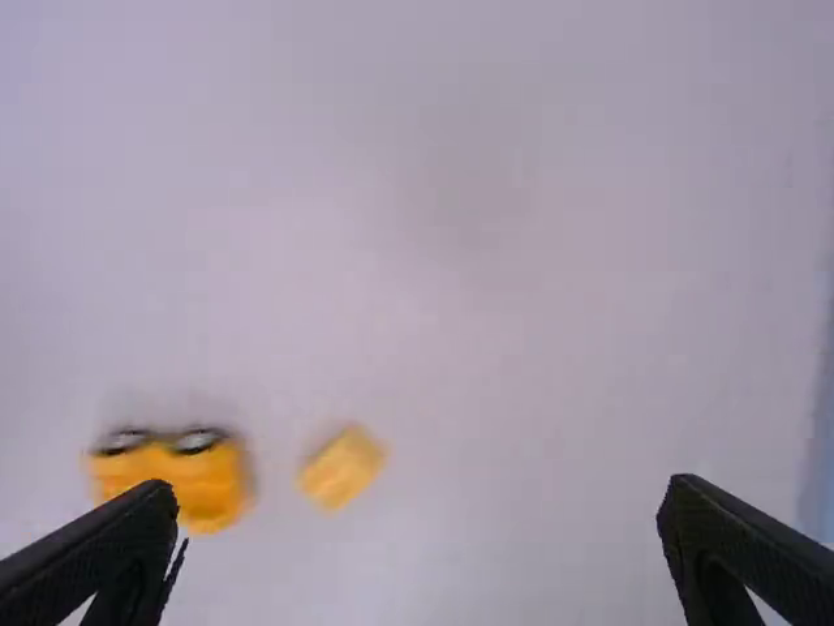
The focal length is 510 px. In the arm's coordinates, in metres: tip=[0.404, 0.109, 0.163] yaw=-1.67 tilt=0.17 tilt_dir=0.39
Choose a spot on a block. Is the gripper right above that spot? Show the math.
Block: pixel (342, 467)
Spot straight below the gripper: (451, 274)
Error right in the picture ~ -0.065 m
Error up in the picture ~ -0.115 m
Picture right, in the arm's axes = (cos(yaw), sin(yaw)) = (cos(-1.67), sin(-1.67)) = (-0.099, -0.995)
Picture up, in the arm's axes = (-sin(yaw), cos(yaw)) = (0.995, -0.099)
Move = error right * picture right + error up * picture up = -0.065 * (-0.099, -0.995) + (-0.115) * (0.995, -0.099) = (-0.108, 0.076) m
Goal = tip + move = (0.404, 0.109) + (-0.108, 0.076) = (0.296, 0.185) m
Distance to move = sqrt((-0.108)**2 + 0.076**2) = 0.132 m
Lined up (within 0.02 m)? 0.132 >= 0.02, so no
